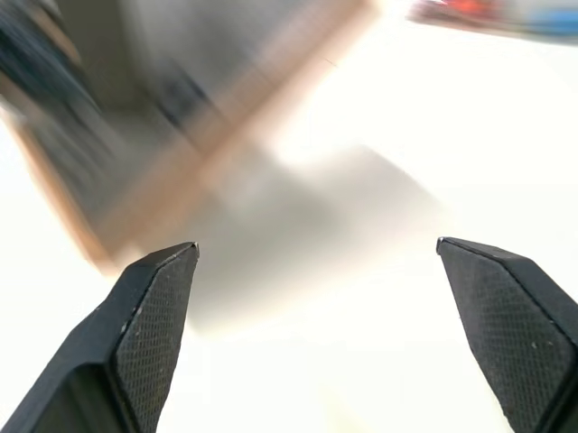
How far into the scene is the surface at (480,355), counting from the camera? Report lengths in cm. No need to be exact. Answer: 8
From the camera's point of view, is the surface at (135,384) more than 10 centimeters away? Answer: no
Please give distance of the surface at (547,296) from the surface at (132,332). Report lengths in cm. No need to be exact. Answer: 8
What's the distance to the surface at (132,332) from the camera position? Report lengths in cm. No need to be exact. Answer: 6
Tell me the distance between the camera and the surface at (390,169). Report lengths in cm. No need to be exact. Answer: 27
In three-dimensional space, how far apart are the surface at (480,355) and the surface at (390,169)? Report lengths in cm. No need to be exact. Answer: 21
